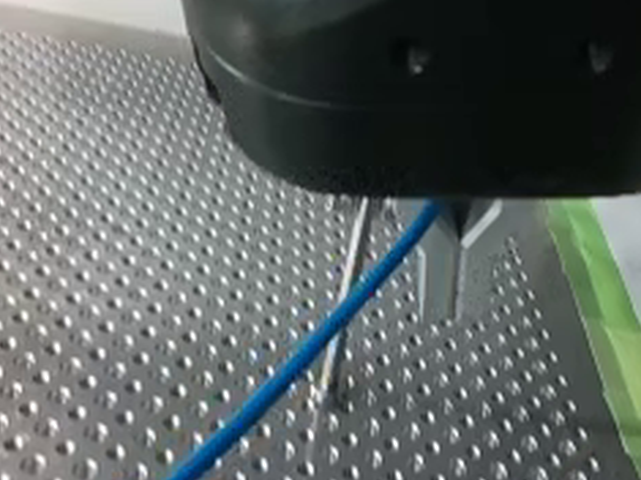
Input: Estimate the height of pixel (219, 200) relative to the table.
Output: Pixel (219, 200) is 0 mm above the table.
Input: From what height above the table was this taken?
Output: The lens's height over the table is 276 mm.
